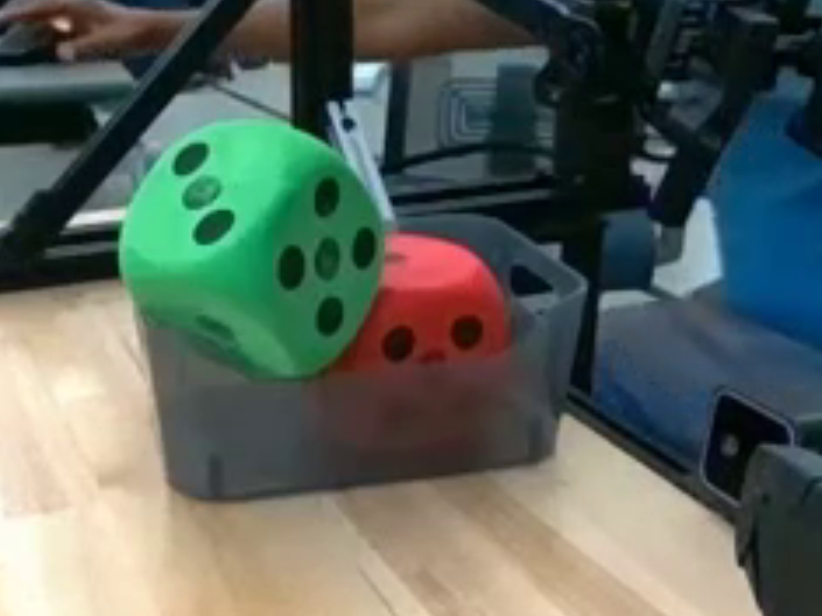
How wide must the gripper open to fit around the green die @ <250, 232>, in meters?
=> Approx. 0.105 meters.
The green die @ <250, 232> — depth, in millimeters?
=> Approx. 419 millimeters.
